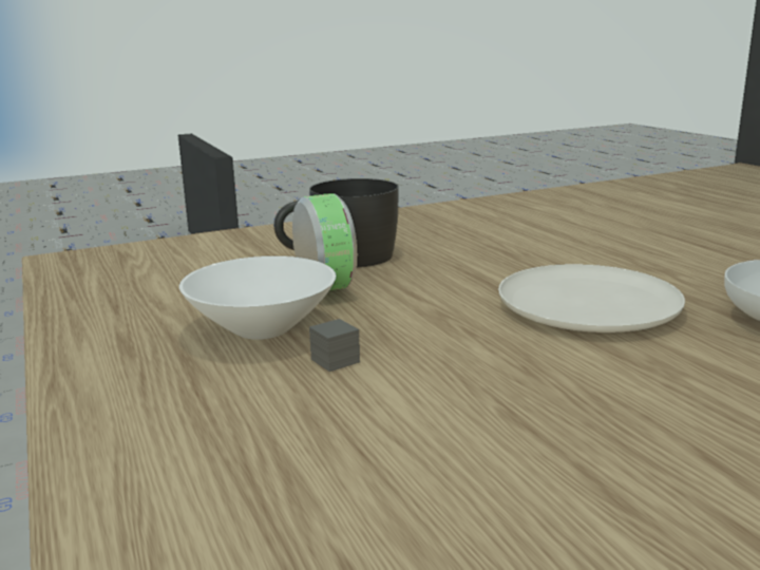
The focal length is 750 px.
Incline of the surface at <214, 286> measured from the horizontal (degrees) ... 49
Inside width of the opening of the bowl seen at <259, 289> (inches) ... 4.5
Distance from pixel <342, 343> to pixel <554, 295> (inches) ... 8.6
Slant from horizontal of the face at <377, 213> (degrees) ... 88
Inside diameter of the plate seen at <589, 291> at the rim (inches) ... 5.7
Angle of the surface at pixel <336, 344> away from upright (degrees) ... 0
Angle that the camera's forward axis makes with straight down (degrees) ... 71
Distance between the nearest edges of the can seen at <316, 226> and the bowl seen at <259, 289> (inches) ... 0.3
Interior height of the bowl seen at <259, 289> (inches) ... 1.6
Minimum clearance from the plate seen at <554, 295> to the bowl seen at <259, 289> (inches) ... 5.5
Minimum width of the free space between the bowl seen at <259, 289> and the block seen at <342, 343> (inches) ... 0.8
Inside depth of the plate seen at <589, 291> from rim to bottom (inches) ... 0.4
